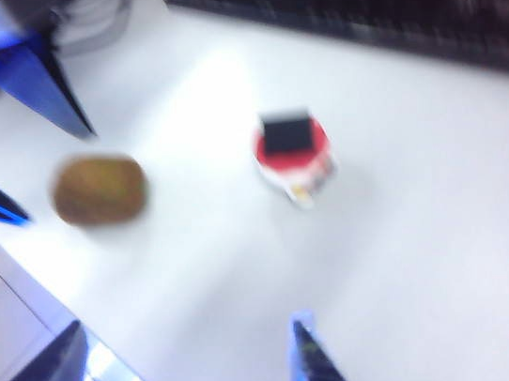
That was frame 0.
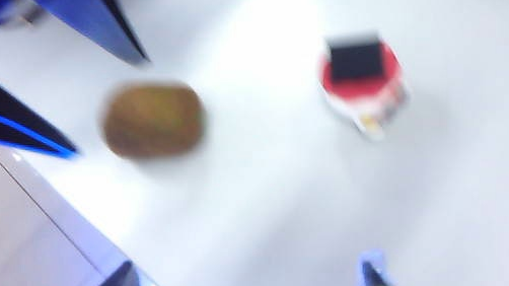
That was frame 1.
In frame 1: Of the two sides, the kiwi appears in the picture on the left.
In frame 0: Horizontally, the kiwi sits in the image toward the left.
